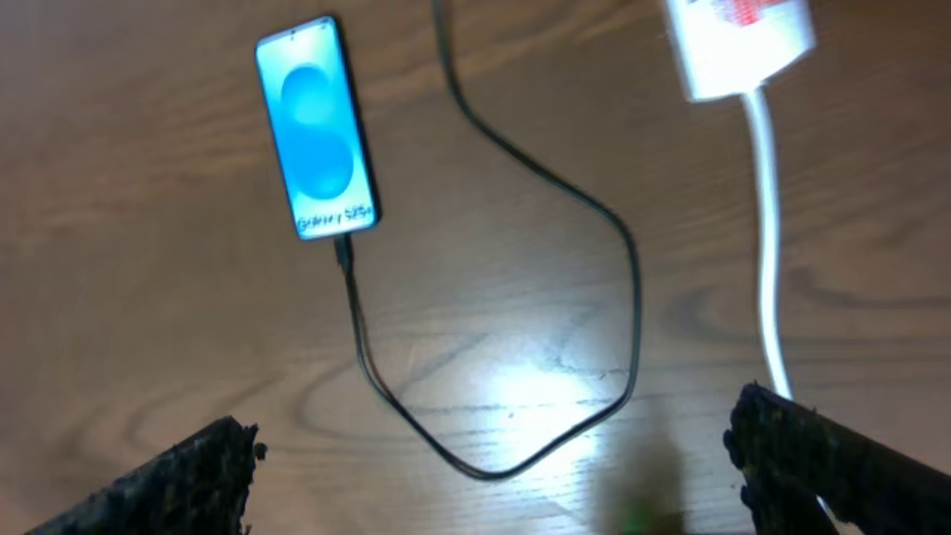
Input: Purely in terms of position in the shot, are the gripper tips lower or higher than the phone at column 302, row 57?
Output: lower
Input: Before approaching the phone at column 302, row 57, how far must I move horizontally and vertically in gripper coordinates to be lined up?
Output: 0.126 m left, then 0.064 m up
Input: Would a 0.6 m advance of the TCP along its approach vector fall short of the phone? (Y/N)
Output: N
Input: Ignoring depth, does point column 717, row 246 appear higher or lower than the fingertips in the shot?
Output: higher
